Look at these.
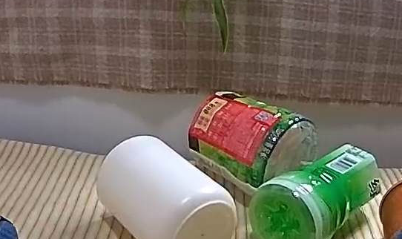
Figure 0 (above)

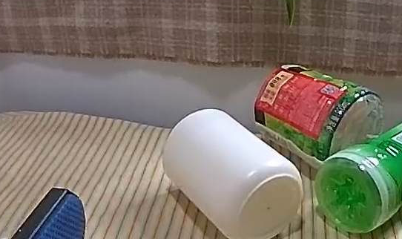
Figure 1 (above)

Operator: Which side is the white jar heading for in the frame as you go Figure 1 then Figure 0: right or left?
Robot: left
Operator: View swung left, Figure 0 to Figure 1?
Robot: yes
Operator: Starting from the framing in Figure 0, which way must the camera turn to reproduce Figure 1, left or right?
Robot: left
